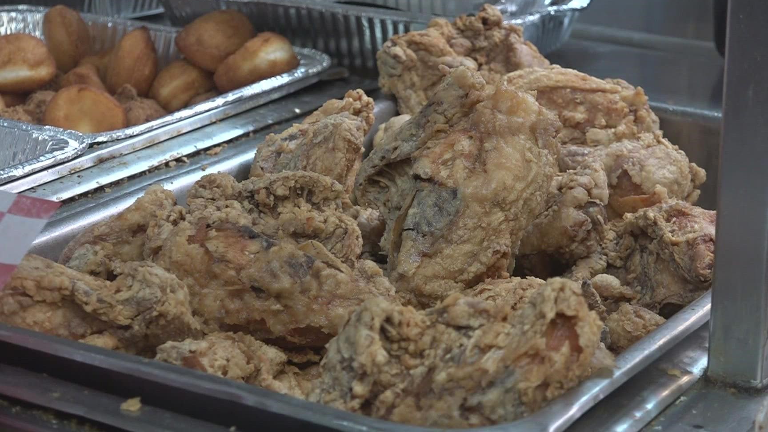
> Judging from the image, how far is the fried chicken piece at column 461, row 358 from the golden fried hush puppy at column 256, row 61, in mm?
The real-world distance between the fried chicken piece at column 461, row 358 and the golden fried hush puppy at column 256, row 61 is approximately 438mm.
> How long is the fried chicken piece at column 461, row 358 in actual size, in mm?
The span of the fried chicken piece at column 461, row 358 along its longest direction is 119mm.
> Compute the real length of the golden fried hush puppy at column 256, row 61. In mm, please.
The span of the golden fried hush puppy at column 256, row 61 along its longest direction is 58mm.
